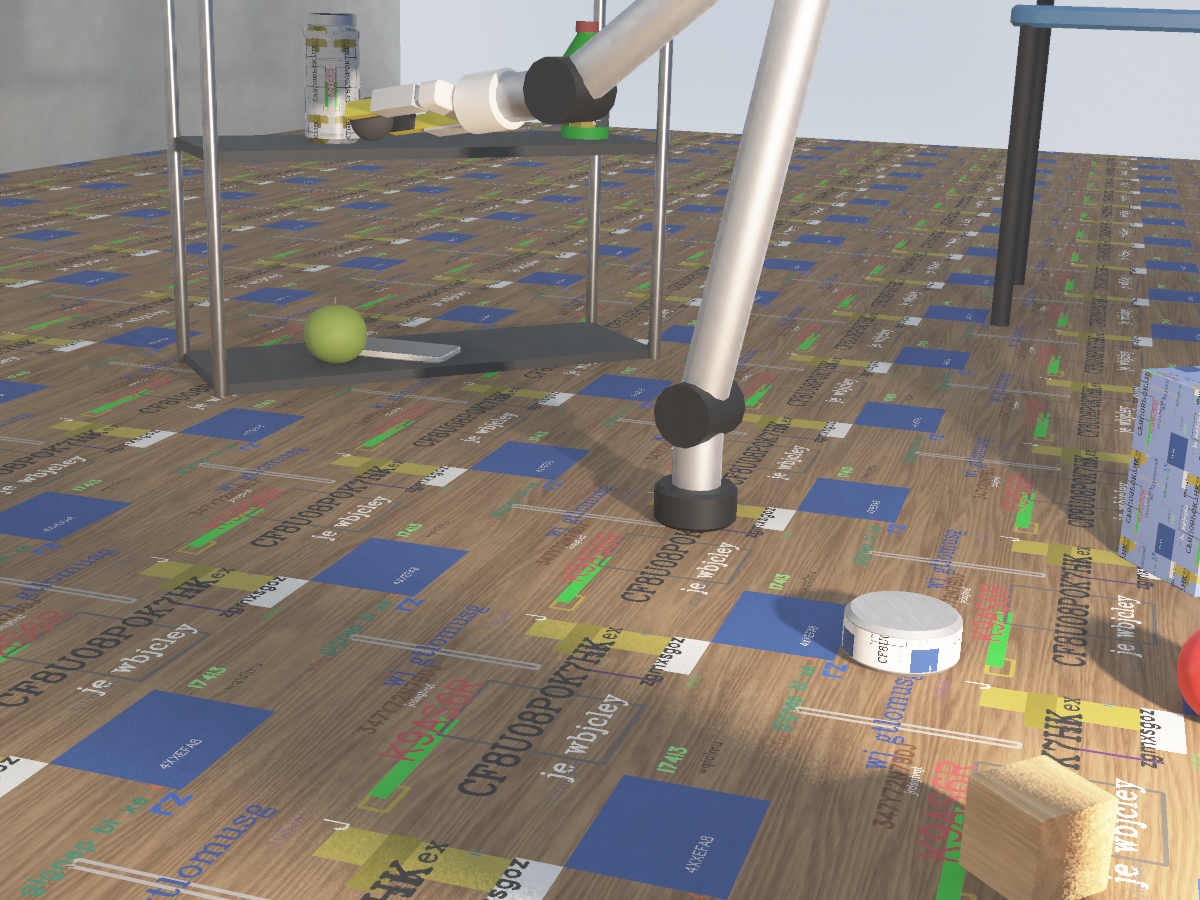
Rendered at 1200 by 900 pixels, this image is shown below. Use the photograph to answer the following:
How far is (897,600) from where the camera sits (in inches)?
45.39

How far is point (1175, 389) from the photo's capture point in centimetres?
127.9

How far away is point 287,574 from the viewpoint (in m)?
1.264

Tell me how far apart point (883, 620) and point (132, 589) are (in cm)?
57.9

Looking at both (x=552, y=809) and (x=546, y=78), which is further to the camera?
(x=546, y=78)

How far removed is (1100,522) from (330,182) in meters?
2.672

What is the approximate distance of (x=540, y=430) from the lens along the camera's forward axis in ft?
5.578

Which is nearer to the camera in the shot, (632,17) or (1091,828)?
(1091,828)

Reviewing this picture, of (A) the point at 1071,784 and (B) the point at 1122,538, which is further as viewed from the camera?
(B) the point at 1122,538

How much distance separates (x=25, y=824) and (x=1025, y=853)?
55.0 cm

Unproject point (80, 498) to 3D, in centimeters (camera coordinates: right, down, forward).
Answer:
(-47.6, 4.4, 143.3)

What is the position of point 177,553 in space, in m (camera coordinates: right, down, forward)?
(-0.352, 0.086, 1.303)

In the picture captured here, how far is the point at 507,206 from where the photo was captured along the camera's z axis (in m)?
3.450

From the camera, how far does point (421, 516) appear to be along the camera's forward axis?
141.2 cm

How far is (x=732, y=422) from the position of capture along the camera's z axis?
4.575ft

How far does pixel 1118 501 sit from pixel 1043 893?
30.20 inches

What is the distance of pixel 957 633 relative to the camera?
1112 millimetres
